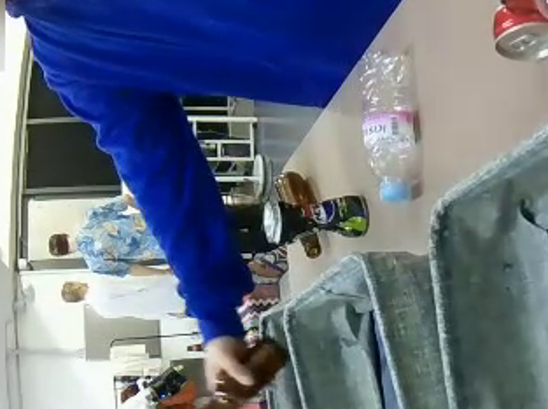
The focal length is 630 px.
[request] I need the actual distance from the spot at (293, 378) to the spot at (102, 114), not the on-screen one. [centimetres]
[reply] Roughly 54.3 cm.
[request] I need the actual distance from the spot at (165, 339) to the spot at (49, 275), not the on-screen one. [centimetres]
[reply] Roughly 119.7 cm.
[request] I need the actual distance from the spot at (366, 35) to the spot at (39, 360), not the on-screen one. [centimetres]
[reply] Roughly 511.9 cm.
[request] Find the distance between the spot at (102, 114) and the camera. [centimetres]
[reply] Roughly 94.0 cm.
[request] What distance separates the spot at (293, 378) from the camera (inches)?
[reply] Roughly 41.8 in.
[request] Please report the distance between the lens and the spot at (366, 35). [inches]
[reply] Roughly 33.9 in.
